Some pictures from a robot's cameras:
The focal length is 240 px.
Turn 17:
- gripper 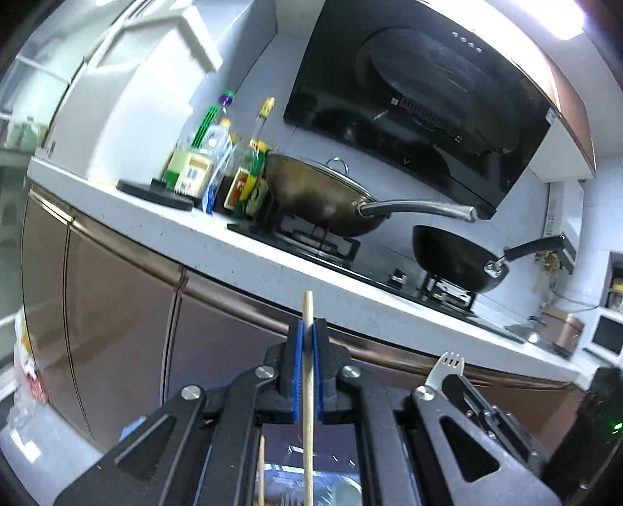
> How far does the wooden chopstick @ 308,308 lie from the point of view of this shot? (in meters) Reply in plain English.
The camera sees the wooden chopstick @ 308,308 at a depth of 0.135 m.
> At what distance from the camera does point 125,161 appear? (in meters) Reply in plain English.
Point 125,161 sits 0.301 m from the camera.
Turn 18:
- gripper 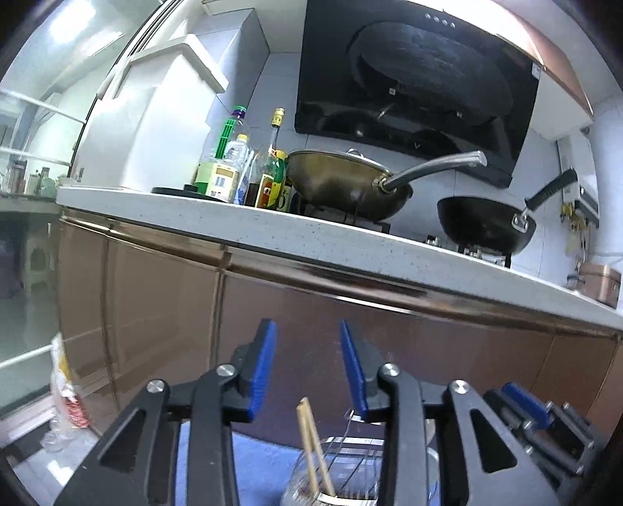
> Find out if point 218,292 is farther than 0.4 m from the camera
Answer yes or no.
No
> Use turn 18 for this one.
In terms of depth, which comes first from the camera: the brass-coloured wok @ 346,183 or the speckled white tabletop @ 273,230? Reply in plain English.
The nearer to the camera, of the brass-coloured wok @ 346,183 and the speckled white tabletop @ 273,230, is the speckled white tabletop.
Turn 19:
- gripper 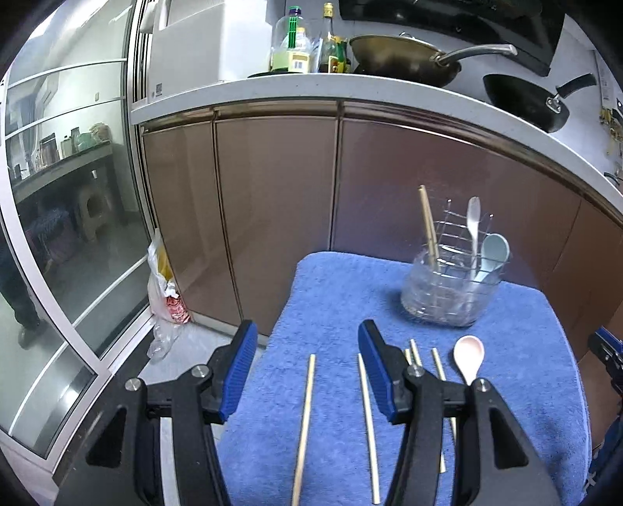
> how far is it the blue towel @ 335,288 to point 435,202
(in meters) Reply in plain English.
The distance separating the blue towel @ 335,288 and point 435,202 is roughly 0.238 m.
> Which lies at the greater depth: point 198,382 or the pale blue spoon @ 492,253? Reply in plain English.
In this photo, of point 198,382 and the pale blue spoon @ 492,253, the more distant one is the pale blue spoon @ 492,253.
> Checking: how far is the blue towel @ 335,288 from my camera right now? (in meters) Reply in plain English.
In this image, the depth of the blue towel @ 335,288 is roughly 0.393 m.
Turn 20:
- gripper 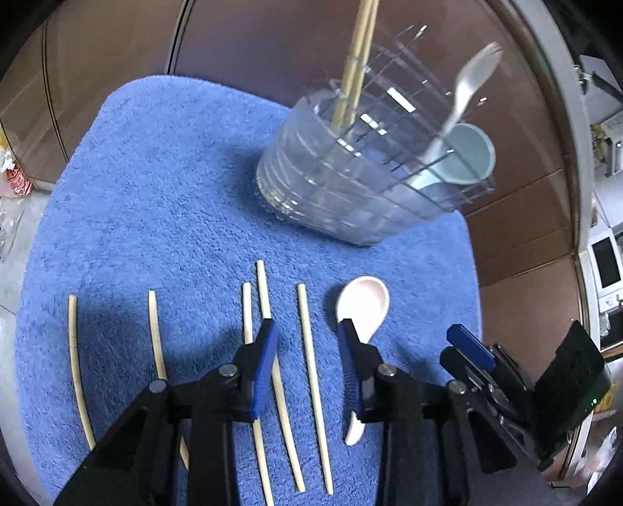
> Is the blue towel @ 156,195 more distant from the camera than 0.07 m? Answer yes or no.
Yes
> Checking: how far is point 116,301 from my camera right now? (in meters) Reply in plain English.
From the lens, point 116,301 is about 0.130 m away.
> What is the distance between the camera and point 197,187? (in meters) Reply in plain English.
From the lens, point 197,187 is about 0.185 m away.
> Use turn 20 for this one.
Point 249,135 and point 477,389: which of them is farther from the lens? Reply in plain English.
Depth comparison of point 249,135 and point 477,389: the farther is point 249,135.
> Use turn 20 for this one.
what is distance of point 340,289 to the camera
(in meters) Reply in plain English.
Point 340,289 is at a depth of 0.227 m.
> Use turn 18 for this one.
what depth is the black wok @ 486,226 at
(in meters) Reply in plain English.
The depth at the black wok @ 486,226 is 0.445 m.
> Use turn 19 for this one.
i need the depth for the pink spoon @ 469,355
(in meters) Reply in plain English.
From the lens, the pink spoon @ 469,355 is about 0.258 m away.
